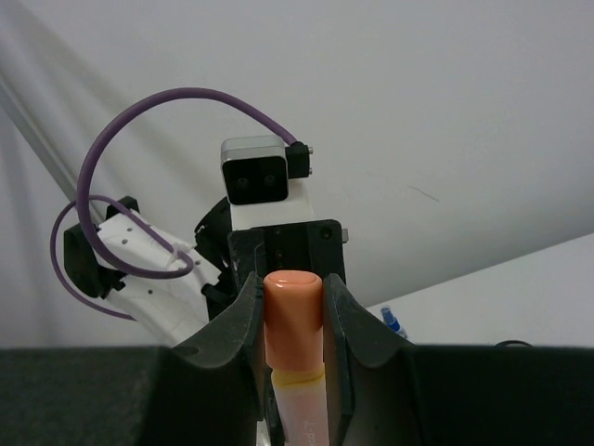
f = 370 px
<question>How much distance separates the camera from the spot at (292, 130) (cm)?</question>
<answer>Close to 72.9 cm.</answer>
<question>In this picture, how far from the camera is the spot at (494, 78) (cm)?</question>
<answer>Somewhere near 66.1 cm.</answer>
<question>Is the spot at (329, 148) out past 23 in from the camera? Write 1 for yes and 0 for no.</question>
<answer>1</answer>
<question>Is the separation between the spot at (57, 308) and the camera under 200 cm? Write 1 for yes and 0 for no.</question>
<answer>1</answer>
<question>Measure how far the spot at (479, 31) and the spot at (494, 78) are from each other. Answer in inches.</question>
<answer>Straight line: 3.4 in.</answer>
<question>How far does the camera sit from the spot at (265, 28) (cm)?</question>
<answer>It's about 65.6 cm away.</answer>
